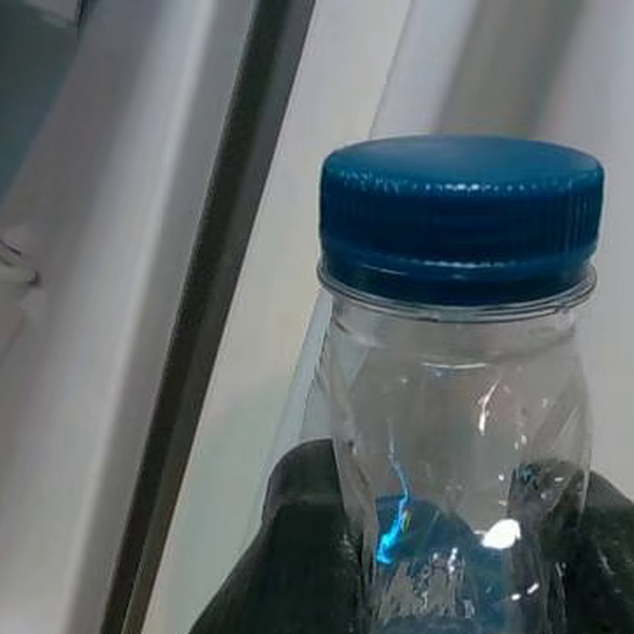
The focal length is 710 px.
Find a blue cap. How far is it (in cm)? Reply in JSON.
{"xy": [461, 197], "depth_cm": 6.3}
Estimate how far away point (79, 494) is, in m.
0.268
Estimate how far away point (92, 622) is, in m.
0.279
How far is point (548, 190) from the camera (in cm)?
6.4
